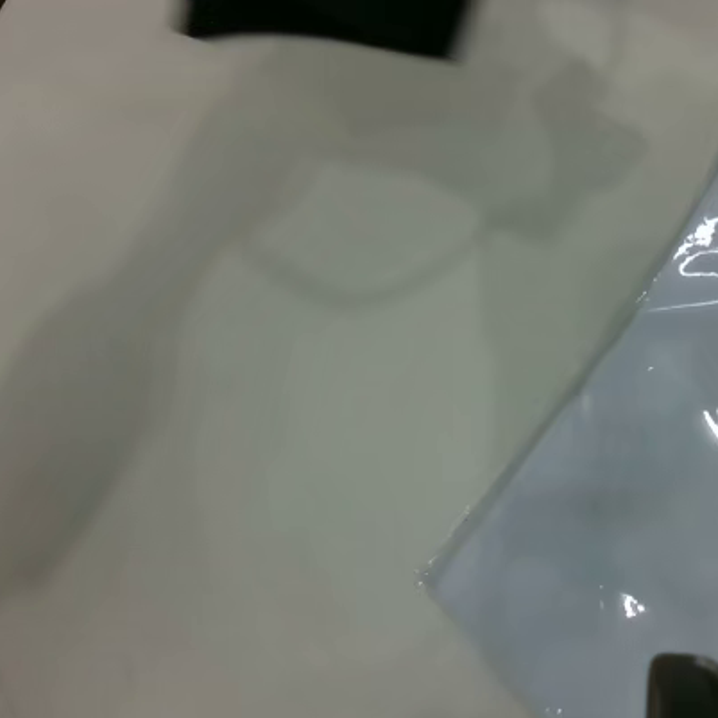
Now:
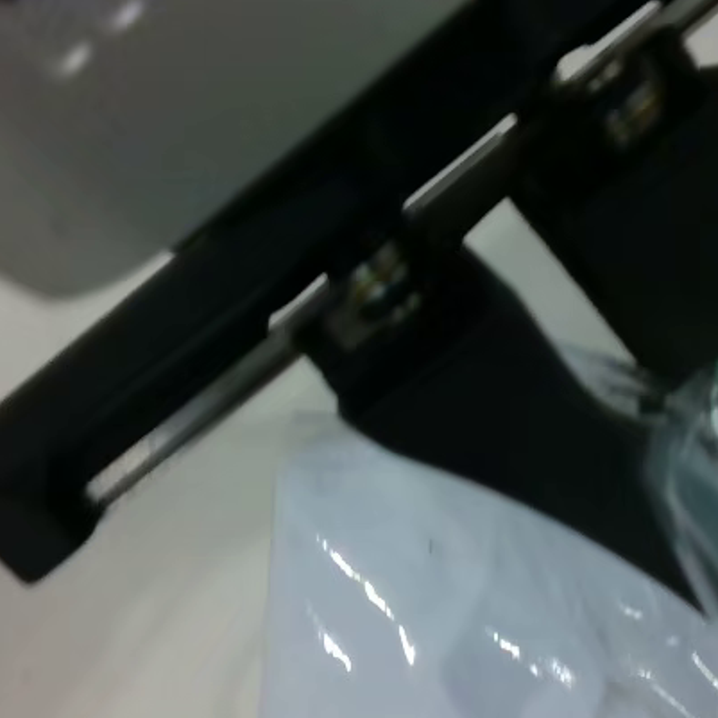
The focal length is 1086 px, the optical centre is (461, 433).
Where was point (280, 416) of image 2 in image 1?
[323, 265]
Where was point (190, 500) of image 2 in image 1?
[273, 350]
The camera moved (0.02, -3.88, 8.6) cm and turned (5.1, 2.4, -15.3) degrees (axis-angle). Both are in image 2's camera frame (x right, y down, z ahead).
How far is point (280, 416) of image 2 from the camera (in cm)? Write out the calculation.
Match in image 1: (323, 265)
Lens distortion: small
With the camera's turn undone = (323, 265) rotated by (-5.1, -2.4, 15.3) degrees = (315, 325)
Parallax in y = 325 − 416 = -91 px
Pixels from centre = 325 − 433 = -108 px
Depth = (focal length × move down − pixels from centre × move ahead) ÷ parallax = (1086 × (-3.88) − (-108) × 8.6) ÷ (-91) = (-4213.68 − (-928.8)) ÷ (-91) = -3284.88 ÷ (-91) = 36.1 cm
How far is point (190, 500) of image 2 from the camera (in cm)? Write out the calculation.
Match in image 1: (273, 350)
Lens distortion: small
With the camera's turn undone = (273, 350) rotated by (-5.1, -2.4, 15.3) degrees = (243, 393)
Parallax in y = 393 − 500 = -107 px
Pixels from centre = 393 − 433 = -40 px
Depth = (focal length × move down − pixels from centre × move ahead) ÷ parallax = (1086 × (-3.88) − (-40) × 8.6) ÷ (-107) = (-4213.68 − (-344)) ÷ (-107) = -3869.68 ÷ (-107) = 36.2 cm
